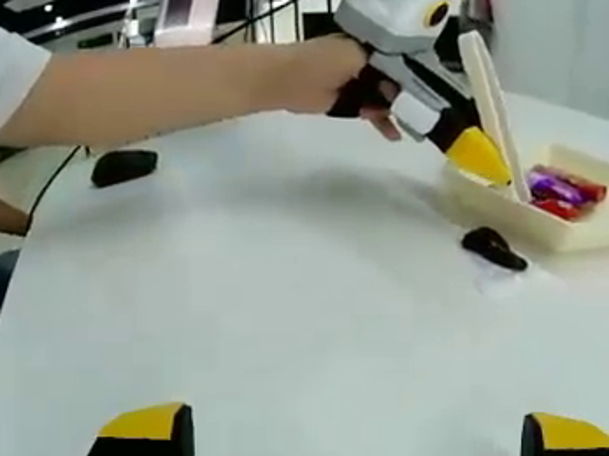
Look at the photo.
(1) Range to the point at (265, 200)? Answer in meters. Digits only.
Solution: 0.336
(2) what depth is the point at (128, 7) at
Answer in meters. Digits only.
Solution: 4.359
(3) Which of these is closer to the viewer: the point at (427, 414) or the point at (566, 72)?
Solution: point at (427, 414)
